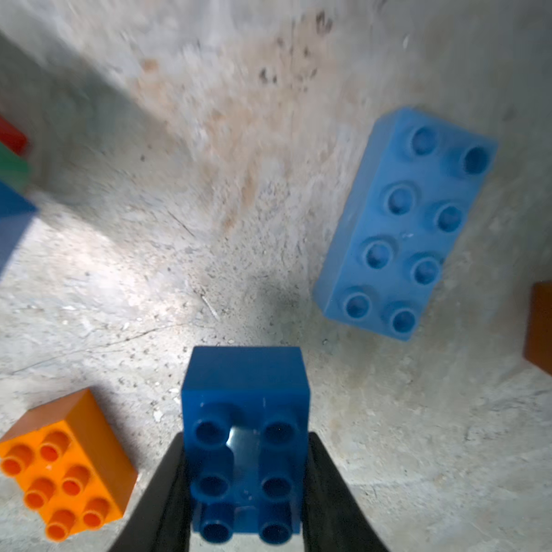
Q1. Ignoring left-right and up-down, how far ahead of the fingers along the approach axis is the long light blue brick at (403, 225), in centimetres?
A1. 3.2 centimetres more.

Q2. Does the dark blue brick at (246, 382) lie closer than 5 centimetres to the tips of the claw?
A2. yep

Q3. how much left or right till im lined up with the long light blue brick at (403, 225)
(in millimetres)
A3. 51 millimetres right, more or less.

